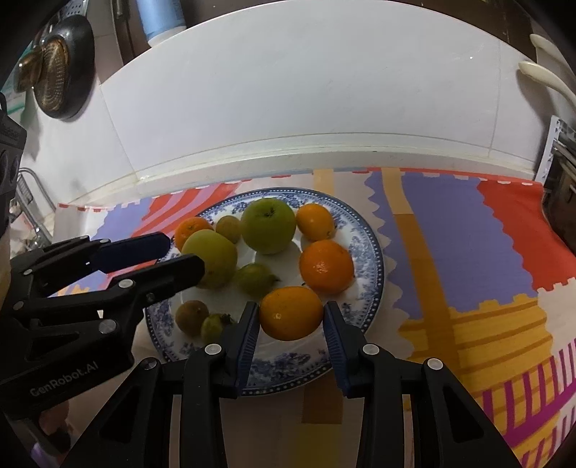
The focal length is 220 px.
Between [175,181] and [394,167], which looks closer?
[394,167]

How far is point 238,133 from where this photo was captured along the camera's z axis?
0.260 metres

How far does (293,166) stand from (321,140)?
49 mm

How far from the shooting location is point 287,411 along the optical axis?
0.113 m

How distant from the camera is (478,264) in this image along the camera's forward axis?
158 millimetres

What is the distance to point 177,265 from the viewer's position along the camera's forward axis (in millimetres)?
103

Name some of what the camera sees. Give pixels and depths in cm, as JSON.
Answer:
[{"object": "blue-patterned plate", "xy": [374, 248], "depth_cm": 17.6}, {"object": "large yellow-green fruit", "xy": [212, 257], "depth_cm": 16.1}, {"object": "striped mat", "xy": [468, 230], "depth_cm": 18.6}, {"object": "orange", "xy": [291, 313], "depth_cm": 10.9}]

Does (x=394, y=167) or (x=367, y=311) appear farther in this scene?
(x=394, y=167)

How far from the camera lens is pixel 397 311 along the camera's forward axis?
0.149 meters

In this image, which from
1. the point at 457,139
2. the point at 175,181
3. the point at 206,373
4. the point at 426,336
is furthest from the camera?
the point at 175,181

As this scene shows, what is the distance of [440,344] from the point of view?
0.123m

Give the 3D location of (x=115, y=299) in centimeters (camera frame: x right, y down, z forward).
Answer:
(-6.8, 2.0, 6.5)

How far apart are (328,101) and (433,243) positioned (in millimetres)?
196

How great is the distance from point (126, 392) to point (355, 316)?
0.446ft

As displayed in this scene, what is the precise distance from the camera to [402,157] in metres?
0.241

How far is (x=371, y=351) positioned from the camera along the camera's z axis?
7.3 centimetres

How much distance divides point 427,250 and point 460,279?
44 mm

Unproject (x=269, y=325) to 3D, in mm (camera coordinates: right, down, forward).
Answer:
(-11, 40, 111)
